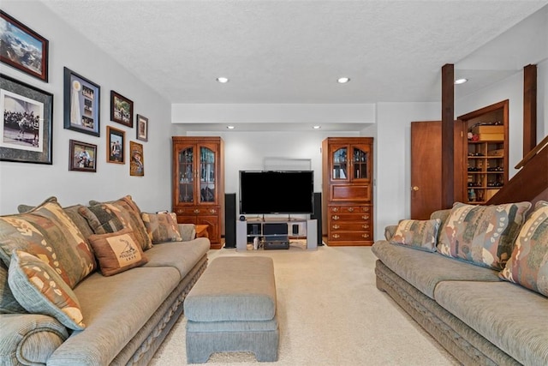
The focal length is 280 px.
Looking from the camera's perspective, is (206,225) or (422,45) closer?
(422,45)

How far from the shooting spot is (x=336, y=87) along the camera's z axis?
3.85 metres

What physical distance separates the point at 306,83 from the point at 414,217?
105 inches

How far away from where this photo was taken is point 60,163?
2225mm

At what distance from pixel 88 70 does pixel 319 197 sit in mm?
3626

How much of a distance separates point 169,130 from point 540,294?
4.63 metres

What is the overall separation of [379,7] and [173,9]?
1523 mm

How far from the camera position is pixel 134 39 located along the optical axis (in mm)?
2525

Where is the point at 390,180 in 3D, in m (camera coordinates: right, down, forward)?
(1.94, -0.04, 4.68)

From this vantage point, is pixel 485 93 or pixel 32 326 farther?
pixel 485 93

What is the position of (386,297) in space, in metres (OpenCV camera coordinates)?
(1.07, 1.09, 2.66)

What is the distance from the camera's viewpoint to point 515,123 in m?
3.54

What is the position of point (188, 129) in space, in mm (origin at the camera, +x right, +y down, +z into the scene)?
(-1592, -1008, 5254)

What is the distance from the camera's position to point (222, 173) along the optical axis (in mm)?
4773

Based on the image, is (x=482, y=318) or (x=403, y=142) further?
(x=403, y=142)

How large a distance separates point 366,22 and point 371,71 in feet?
3.67

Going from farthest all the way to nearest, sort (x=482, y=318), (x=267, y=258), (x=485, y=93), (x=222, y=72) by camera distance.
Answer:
(x=485, y=93) → (x=222, y=72) → (x=267, y=258) → (x=482, y=318)

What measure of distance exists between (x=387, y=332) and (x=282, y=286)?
1.13m

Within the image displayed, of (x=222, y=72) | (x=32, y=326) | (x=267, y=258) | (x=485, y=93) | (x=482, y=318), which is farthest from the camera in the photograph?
(x=485, y=93)

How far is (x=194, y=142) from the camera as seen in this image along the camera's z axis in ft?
15.3

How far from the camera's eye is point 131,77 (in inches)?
131

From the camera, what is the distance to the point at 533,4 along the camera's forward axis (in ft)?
6.82

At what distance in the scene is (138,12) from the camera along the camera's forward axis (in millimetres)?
2119
